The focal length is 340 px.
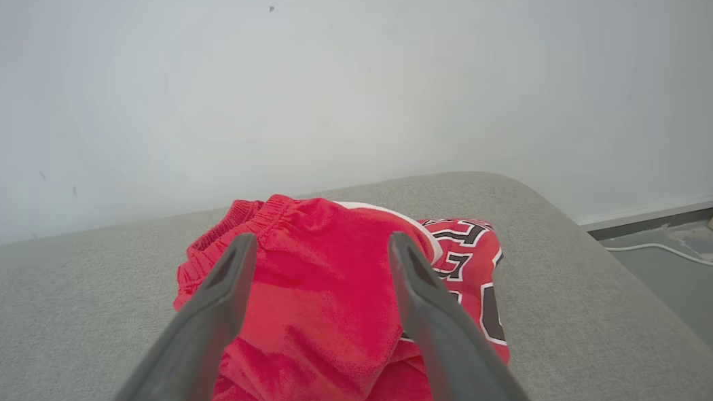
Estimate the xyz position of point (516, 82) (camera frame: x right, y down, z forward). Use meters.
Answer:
(0.221, -0.162, 0.495)

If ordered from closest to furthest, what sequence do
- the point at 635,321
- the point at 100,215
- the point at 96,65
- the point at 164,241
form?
the point at 635,321 < the point at 164,241 < the point at 96,65 < the point at 100,215

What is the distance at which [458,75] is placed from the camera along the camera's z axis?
0.484 m

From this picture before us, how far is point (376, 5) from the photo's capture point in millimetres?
435

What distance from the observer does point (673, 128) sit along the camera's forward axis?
54.9 cm

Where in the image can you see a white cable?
(695,259)

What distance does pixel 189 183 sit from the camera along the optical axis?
528 mm

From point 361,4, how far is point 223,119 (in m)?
0.237

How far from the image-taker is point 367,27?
44.6 centimetres

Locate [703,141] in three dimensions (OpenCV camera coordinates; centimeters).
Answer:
(56.4, -9.6, 56.8)

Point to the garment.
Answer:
(319,304)

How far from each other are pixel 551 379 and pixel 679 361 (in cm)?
7.7

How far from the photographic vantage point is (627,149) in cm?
56.4

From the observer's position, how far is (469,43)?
46.6 cm

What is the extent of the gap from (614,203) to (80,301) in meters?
0.812

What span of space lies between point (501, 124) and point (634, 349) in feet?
1.256

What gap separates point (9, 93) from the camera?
0.432 metres

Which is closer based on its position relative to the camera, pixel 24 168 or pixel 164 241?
pixel 164 241
